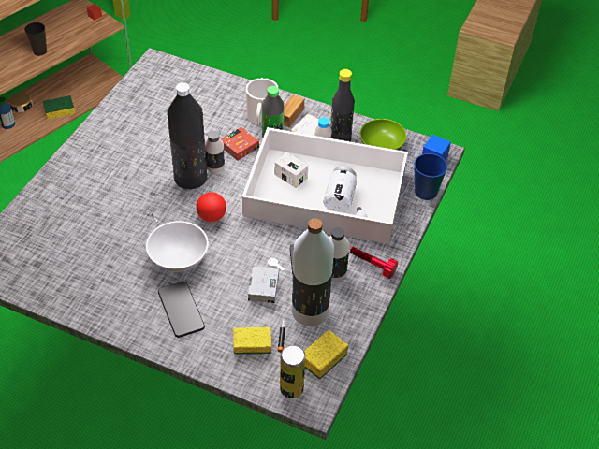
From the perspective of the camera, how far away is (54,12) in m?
3.594

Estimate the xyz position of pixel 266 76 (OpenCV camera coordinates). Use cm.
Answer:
(-13.4, -59.6, 382.3)

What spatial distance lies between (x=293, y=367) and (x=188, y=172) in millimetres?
687

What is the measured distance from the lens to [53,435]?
107.93 inches

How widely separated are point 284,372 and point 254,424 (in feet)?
2.701

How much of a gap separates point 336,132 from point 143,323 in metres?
0.765

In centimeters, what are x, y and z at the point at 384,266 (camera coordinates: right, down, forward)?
(20.5, 10.1, 229.7)

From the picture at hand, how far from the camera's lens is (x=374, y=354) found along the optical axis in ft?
9.692

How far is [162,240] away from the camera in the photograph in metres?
2.345

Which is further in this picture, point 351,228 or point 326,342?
point 351,228

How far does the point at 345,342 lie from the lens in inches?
85.99

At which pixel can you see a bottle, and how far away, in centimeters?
(340, 254), 222.6 centimeters

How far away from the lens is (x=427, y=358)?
116.04 inches

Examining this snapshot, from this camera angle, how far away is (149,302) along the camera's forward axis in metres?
2.246

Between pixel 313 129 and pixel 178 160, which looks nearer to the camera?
pixel 178 160

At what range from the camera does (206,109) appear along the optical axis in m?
2.698

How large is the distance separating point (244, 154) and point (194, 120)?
0.919 feet

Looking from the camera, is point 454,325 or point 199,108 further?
point 454,325
